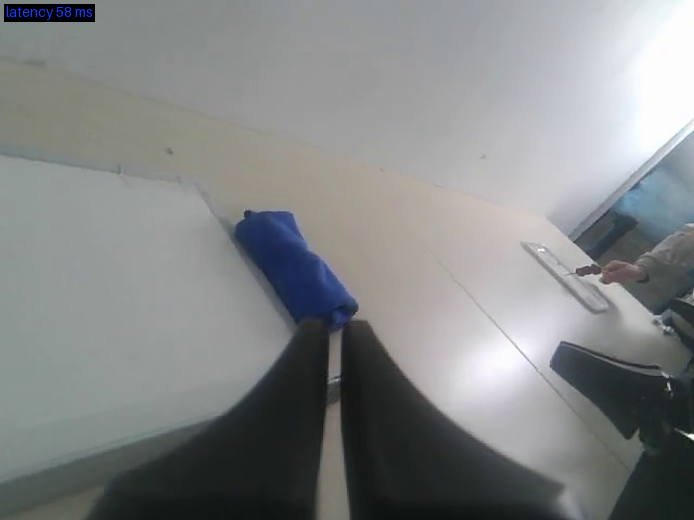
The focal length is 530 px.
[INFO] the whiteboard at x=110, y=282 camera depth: 42.7 cm.
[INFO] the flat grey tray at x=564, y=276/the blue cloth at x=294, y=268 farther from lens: The flat grey tray.
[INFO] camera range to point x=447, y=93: 98.6 cm.
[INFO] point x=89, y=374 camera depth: 35.5 cm.
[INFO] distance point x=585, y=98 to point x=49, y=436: 126.8 cm.
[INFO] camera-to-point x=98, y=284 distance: 41.9 cm.
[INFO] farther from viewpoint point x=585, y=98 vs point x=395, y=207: Point x=585, y=98.
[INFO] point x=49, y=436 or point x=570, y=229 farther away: Point x=570, y=229.
